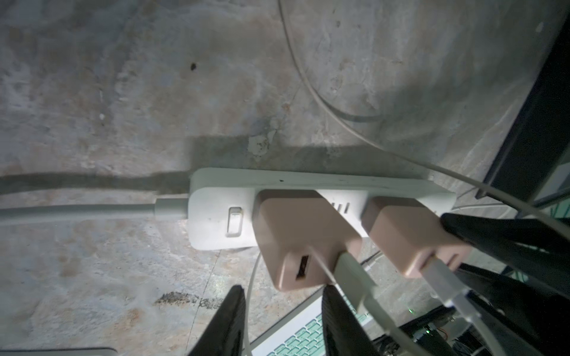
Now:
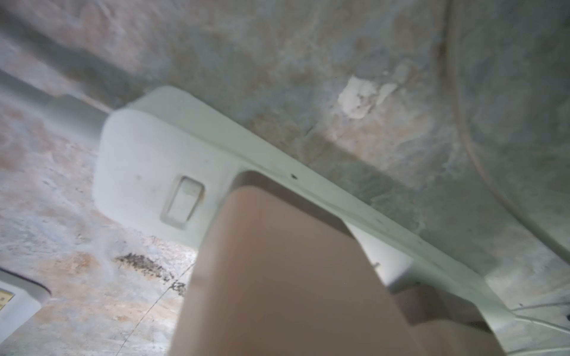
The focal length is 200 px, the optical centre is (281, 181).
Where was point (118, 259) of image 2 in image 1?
[156, 302]
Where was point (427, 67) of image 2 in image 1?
[285, 115]
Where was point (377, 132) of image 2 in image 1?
[279, 155]
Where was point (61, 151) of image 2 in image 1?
[101, 249]
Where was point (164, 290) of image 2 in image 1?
[196, 310]
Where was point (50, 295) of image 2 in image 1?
[117, 352]
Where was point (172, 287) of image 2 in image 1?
[200, 305]
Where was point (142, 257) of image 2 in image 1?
[172, 293]
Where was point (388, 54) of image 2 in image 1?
[262, 120]
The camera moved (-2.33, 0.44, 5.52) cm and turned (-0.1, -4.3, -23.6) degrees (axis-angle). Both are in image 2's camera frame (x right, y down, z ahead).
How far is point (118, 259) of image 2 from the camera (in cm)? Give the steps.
In image 1: (156, 302)
Lens distortion: small, but non-square pixels can throw off triangulation
Estimated depth: about 11.2 cm
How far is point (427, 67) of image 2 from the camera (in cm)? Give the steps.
In image 1: (285, 115)
Lens distortion: small, but non-square pixels can throw off triangulation
Estimated depth: about 6.8 cm
